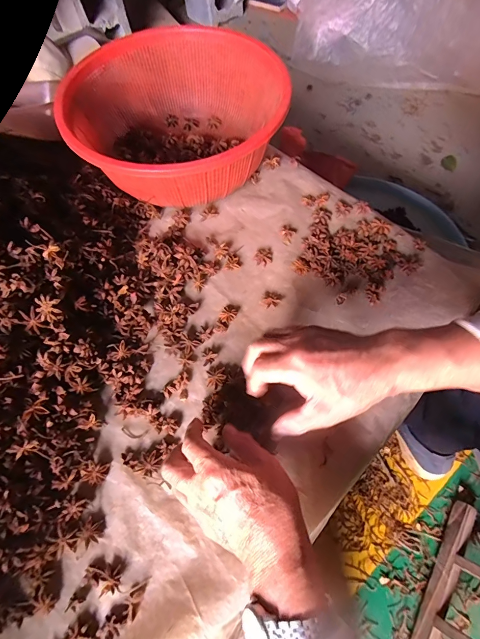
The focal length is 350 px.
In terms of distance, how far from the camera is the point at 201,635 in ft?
1.042

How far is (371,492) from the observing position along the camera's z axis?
755mm

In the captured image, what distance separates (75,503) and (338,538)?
56.7cm

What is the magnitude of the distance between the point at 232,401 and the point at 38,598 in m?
0.268

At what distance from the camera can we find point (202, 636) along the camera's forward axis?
1.040ft

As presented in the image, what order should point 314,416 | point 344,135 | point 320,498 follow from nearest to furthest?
point 314,416
point 320,498
point 344,135

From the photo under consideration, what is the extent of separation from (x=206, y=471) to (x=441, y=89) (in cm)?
161.9

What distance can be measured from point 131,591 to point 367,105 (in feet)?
5.133

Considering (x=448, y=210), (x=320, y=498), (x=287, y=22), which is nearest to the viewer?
(x=320, y=498)

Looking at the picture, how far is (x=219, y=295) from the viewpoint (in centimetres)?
50.2

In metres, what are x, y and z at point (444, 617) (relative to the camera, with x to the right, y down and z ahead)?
(0.378, 0.553, 0.652)

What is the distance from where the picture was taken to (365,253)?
1.645ft

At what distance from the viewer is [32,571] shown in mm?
357

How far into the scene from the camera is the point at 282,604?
10.08 inches

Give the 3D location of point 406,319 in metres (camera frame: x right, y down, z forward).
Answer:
(0.218, 0.000, 0.460)

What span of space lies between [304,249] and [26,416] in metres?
0.415

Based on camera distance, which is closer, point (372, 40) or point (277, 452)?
point (277, 452)

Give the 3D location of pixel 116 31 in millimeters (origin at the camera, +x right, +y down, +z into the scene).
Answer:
(-489, -1139, 1391)

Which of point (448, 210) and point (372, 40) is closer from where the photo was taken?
point (448, 210)

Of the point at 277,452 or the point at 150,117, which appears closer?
the point at 277,452

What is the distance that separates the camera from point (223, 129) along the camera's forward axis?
2.182 ft

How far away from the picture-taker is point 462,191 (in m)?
1.106

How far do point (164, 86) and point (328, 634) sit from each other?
0.792 m
